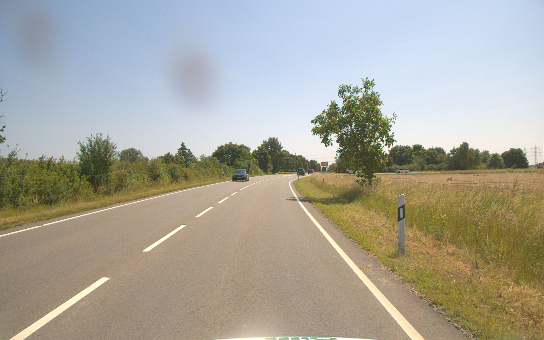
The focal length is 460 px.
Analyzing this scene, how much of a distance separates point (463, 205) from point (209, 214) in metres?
7.81

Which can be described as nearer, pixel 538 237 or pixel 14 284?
pixel 14 284

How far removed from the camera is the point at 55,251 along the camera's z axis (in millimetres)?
8345

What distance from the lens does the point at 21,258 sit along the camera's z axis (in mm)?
7537

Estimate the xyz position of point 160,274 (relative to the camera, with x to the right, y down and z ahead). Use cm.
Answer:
(-165, 146, 652)

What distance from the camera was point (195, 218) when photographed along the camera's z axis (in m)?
14.1

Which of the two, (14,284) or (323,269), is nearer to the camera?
(14,284)

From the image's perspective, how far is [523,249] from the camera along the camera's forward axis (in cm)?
715

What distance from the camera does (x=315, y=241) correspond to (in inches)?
381

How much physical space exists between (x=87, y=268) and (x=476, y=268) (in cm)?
622

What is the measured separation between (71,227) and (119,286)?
635cm

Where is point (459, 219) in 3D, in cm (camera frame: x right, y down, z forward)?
(427, 116, 1067)

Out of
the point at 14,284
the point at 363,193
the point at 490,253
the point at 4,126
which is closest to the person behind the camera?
the point at 14,284

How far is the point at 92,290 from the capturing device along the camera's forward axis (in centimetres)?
570

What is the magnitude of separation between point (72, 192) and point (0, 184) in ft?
15.9

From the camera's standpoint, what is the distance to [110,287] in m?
5.85

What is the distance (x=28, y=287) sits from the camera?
5.78 meters

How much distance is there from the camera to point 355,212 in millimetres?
16832

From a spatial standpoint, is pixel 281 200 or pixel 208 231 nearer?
pixel 208 231

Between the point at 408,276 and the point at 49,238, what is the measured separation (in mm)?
7389

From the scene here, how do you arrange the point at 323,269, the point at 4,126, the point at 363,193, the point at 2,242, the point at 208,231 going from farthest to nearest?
the point at 363,193 > the point at 4,126 > the point at 208,231 > the point at 2,242 > the point at 323,269

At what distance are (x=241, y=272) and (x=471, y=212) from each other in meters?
6.87

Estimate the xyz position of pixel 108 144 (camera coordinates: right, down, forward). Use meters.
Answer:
(-9.07, -1.17, 24.78)
